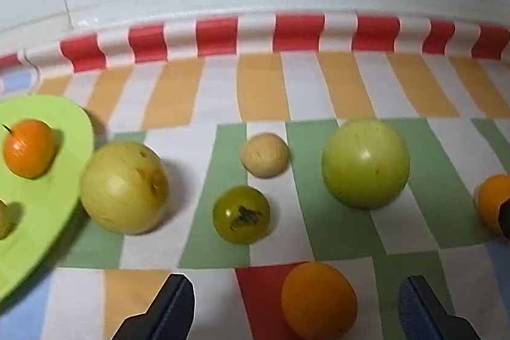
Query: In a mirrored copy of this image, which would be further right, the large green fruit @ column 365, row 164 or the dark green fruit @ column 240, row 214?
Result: The dark green fruit.
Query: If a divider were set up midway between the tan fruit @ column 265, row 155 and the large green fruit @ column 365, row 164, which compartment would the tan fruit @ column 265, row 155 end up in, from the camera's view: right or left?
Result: Left.
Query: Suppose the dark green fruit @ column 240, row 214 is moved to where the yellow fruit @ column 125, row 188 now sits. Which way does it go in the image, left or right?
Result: Left.
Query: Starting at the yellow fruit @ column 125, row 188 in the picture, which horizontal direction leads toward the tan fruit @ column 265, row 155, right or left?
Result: Right.
